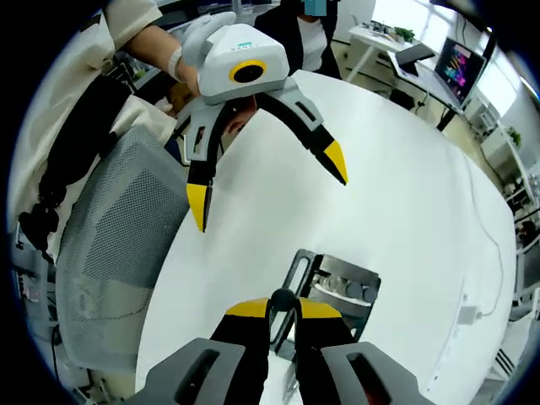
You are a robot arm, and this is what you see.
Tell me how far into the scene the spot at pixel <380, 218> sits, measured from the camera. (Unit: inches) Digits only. 10.1
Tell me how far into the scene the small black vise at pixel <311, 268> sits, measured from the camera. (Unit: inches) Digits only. 8.7
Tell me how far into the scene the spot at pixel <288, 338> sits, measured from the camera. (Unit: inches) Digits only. 7.0
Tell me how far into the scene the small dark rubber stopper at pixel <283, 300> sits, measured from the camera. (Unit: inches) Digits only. 4.6
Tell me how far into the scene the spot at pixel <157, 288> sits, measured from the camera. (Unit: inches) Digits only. 8.5
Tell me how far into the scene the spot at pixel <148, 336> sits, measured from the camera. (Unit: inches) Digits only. 7.2
